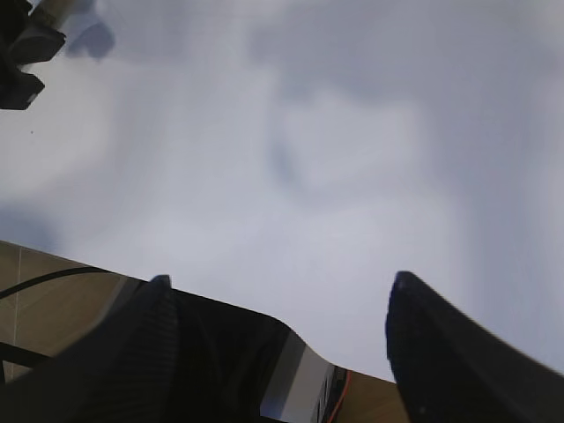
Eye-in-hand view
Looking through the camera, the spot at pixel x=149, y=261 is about 35 centimeters away.
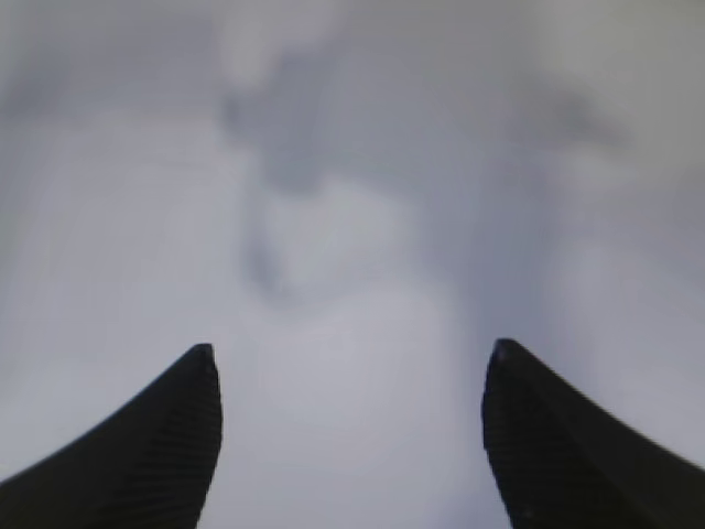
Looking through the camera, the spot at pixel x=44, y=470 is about 7 centimeters away.
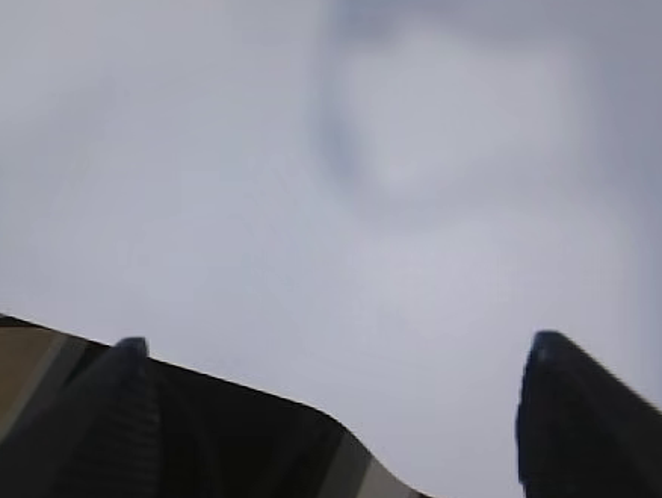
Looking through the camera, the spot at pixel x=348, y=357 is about 33 centimeters away.
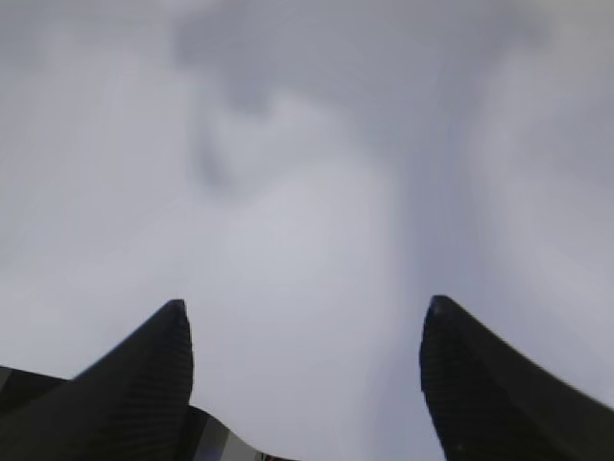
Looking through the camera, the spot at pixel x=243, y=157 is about 26 centimeters away.
